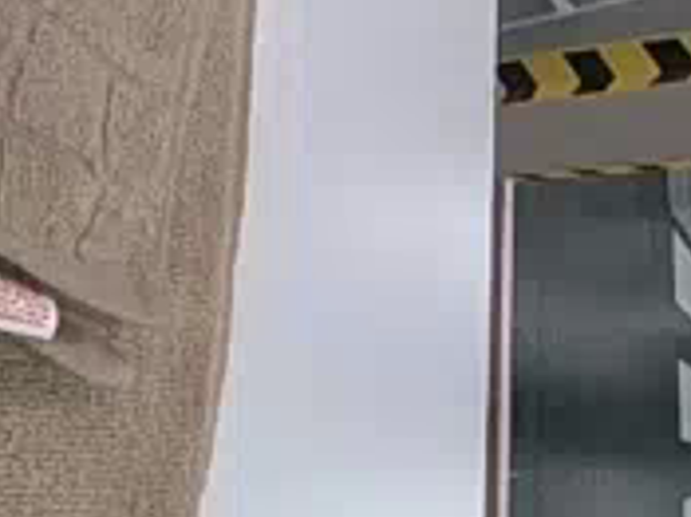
depth of the point at (211, 219)
Answer in cm. Just the number.
Answer: 26.7
From the point at (254, 317), how far is the point at (211, 219)? Answer in cm. Just the number.
Answer: 5.9
The point at (337, 511): less than 15 cm from camera? Write 1 for yes and 0 for no.
Answer: 0
How far back from the lens is the point at (369, 167)? Answer in cm. Just the number.
Answer: 39.5
Verify: the point at (230, 108) has smaller depth from the camera than the point at (570, 412). Write 1 for yes and 0 for no.
Answer: 1
If you measured from the camera, would the point at (254, 317) or the point at (475, 337) be closer?
Answer: point at (254, 317)
